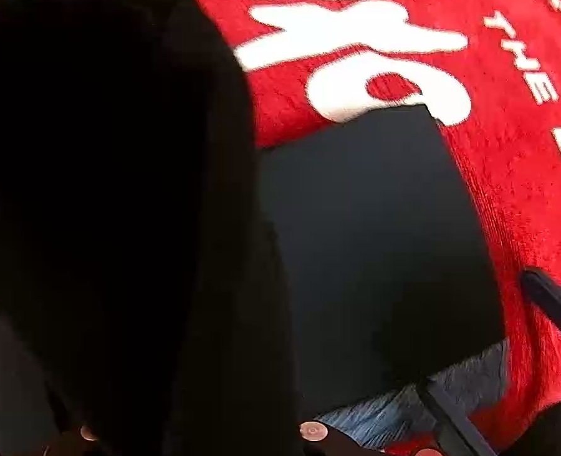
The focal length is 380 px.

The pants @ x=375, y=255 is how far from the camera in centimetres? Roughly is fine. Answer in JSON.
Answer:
{"estimate_cm": 18}
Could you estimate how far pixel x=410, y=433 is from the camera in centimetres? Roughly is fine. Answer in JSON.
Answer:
{"estimate_cm": 18}
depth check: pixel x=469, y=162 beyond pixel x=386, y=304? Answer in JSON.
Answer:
{"estimate": true}
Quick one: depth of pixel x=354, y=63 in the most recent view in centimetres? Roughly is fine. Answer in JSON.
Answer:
{"estimate_cm": 25}
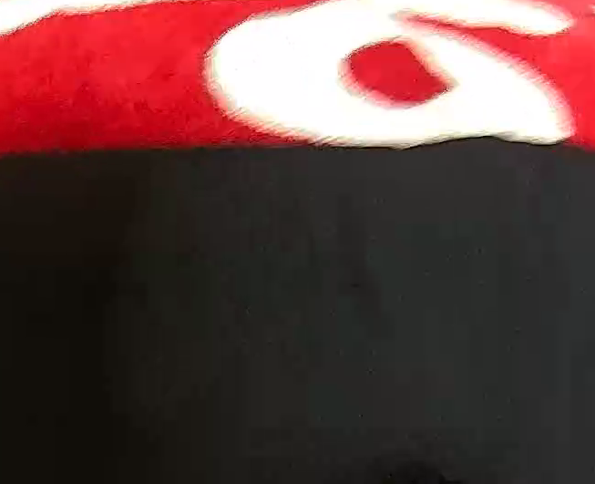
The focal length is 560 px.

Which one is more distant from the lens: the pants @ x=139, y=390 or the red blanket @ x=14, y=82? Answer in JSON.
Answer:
{"estimate": "red blanket"}
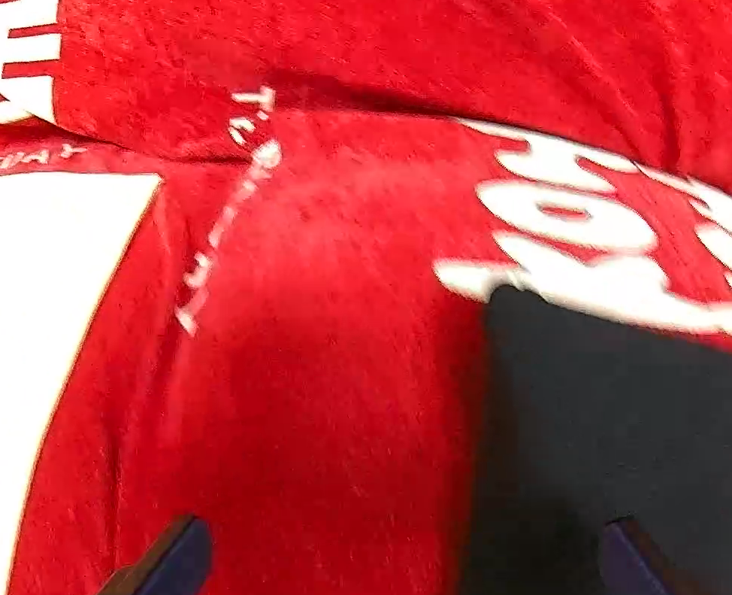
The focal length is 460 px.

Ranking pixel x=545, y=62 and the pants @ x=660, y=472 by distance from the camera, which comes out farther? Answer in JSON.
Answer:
{"estimate": "pixel x=545, y=62"}
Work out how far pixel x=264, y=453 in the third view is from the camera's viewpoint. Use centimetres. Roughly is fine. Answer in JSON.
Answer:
{"estimate_cm": 20}
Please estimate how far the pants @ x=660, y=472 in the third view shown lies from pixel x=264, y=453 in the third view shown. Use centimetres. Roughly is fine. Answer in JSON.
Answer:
{"estimate_cm": 17}
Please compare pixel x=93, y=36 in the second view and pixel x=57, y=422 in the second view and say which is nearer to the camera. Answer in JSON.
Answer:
{"estimate": "pixel x=57, y=422 in the second view"}
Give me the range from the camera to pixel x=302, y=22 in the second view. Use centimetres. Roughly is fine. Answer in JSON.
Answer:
{"estimate_cm": 18}
